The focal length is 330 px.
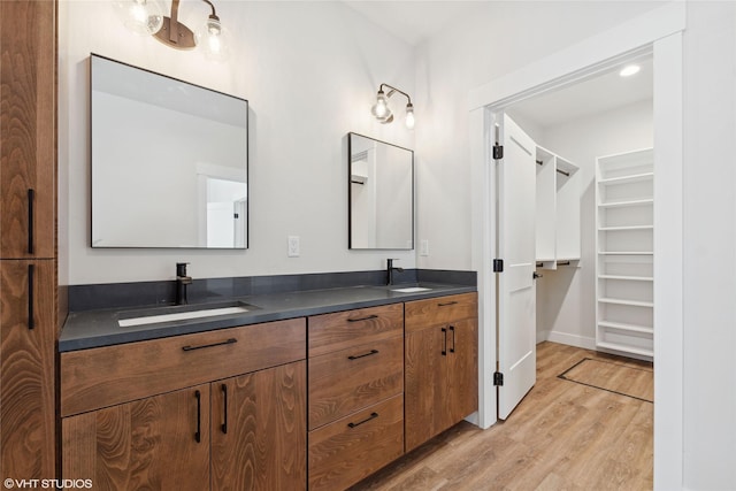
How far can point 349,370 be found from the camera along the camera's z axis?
4.93 ft

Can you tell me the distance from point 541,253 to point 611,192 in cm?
117

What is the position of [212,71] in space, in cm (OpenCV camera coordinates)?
(-78, -87, 168)

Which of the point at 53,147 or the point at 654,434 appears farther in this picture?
the point at 654,434

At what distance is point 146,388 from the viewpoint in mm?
1011

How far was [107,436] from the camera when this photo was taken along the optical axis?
95cm

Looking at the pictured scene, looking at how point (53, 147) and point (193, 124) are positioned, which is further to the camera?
point (193, 124)

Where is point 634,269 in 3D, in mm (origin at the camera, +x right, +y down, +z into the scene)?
(2826, 256, 3543)

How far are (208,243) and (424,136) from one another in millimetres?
1736

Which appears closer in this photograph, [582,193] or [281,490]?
[281,490]

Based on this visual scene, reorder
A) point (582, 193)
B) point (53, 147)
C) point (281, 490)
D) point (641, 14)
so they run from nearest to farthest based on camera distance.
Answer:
point (53, 147), point (281, 490), point (641, 14), point (582, 193)

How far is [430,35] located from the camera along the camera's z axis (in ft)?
8.25

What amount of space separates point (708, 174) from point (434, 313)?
1337 mm

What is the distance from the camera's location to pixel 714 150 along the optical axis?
1354mm

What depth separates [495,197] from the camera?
2221mm

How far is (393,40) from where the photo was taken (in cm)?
252

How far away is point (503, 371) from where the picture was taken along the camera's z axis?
2.21 m

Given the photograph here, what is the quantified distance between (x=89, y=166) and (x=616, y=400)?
11.7 feet

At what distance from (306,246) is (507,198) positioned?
1369 mm

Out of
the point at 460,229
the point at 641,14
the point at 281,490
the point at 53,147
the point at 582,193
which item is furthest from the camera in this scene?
the point at 582,193

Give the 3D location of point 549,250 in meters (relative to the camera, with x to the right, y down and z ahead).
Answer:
(1.91, 0.05, 3.51)

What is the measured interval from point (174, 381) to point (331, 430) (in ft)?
2.29

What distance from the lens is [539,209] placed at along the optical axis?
142 inches
